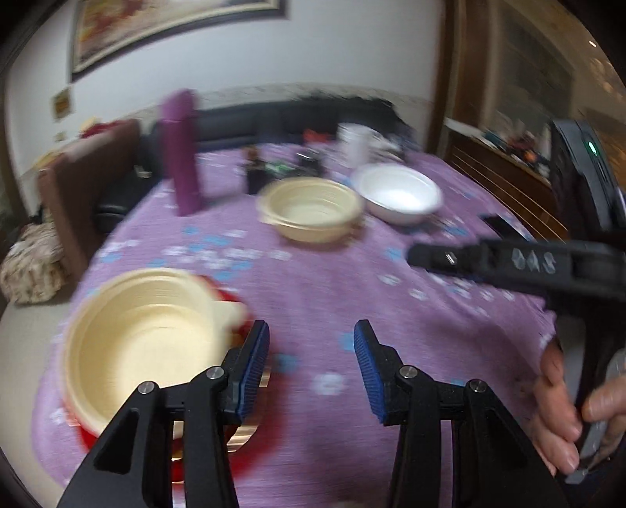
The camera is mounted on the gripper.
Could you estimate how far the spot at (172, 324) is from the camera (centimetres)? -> The depth of the spot at (172, 324) is 18.0 cm.
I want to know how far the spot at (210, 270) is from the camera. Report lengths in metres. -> The estimated depth of the spot at (210, 270) from the camera is 0.296 m.
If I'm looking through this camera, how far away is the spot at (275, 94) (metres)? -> The distance between the lens and the spot at (275, 94) is 1.416 m.
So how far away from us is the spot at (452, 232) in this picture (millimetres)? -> The spot at (452, 232) has a depth from the camera of 389 mm.
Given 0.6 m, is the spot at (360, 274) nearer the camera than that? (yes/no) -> Yes.
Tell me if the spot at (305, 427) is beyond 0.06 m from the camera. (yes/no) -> Yes.
